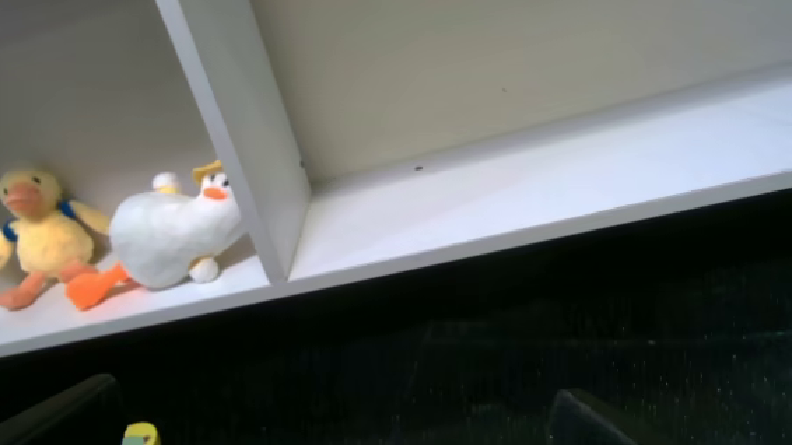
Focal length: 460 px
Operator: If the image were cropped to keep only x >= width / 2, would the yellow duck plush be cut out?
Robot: Yes
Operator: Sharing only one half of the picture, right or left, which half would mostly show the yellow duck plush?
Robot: Left
